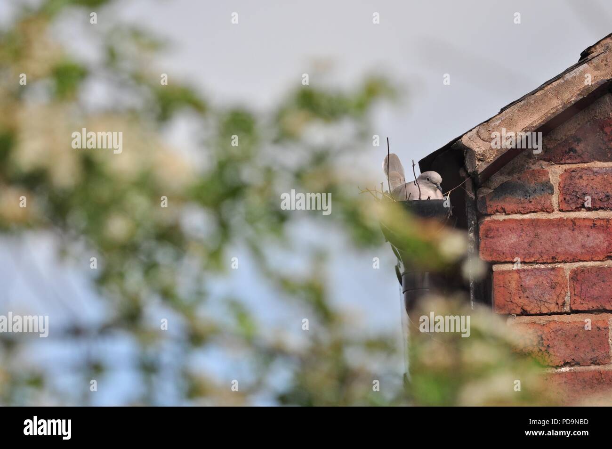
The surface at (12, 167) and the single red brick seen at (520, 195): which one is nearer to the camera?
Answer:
The surface at (12, 167).
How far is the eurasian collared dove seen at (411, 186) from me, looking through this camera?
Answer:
1.34 metres.
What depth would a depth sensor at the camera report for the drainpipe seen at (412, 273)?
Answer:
1.36 metres.
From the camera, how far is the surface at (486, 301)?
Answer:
1.31 metres.
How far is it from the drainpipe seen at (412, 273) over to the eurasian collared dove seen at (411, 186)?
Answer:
0.13 metres.
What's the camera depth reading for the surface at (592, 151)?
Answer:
1.33 metres.
